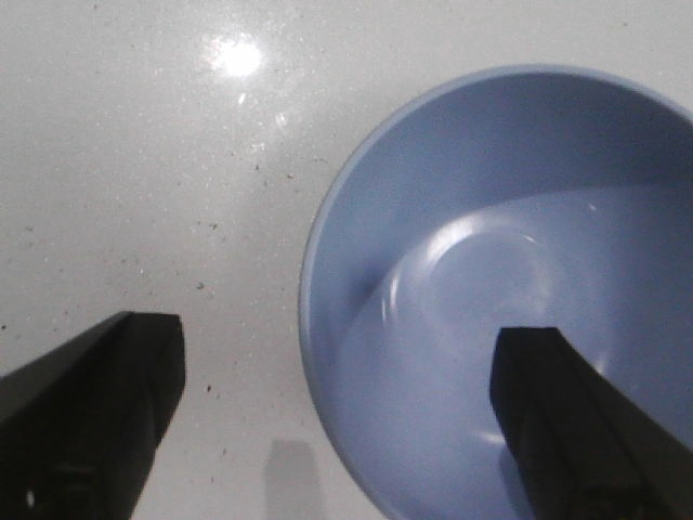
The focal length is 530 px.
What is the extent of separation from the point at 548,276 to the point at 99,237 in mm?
173

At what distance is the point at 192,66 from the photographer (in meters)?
0.218

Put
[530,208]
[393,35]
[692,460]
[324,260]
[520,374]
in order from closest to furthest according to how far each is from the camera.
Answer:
[692,460] → [520,374] → [324,260] → [530,208] → [393,35]

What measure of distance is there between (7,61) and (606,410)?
0.814 ft

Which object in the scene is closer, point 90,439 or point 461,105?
point 90,439

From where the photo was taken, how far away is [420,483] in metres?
0.155

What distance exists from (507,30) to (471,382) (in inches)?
5.51

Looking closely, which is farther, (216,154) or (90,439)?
(216,154)

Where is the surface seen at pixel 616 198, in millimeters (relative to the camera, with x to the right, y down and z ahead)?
(92, -13, 182)

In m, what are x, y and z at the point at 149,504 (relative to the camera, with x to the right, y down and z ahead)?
(-0.071, 0.096, 0.192)

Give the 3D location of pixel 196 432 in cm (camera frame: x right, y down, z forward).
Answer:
(-5.5, 7.2, 19.6)

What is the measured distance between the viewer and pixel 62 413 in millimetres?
76

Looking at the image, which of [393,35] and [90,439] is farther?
[393,35]

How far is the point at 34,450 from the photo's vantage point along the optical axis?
7.0 centimetres

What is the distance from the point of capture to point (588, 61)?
0.214 metres

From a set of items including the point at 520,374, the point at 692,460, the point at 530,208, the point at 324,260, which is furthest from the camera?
the point at 530,208

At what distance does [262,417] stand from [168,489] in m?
0.041

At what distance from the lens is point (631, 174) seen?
0.570 feet

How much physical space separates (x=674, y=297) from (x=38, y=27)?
0.262 metres

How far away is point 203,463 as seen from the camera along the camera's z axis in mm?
194

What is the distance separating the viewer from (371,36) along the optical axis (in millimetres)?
218

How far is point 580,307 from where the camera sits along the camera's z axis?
0.199 m

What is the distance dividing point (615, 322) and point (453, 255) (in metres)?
0.061
